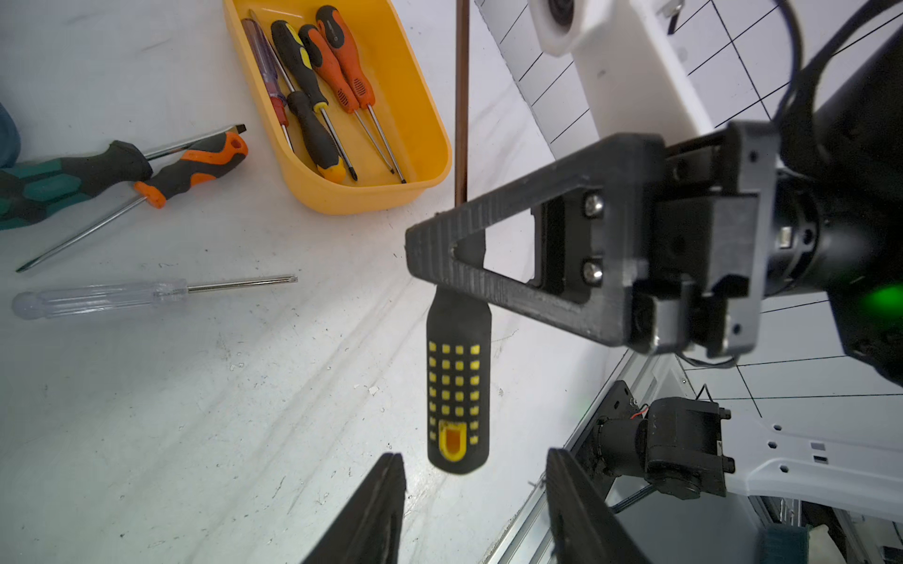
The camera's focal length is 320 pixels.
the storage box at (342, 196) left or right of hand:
Left.
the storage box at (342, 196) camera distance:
26.1 cm.
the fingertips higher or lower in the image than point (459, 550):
Higher.
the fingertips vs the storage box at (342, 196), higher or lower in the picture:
Lower.
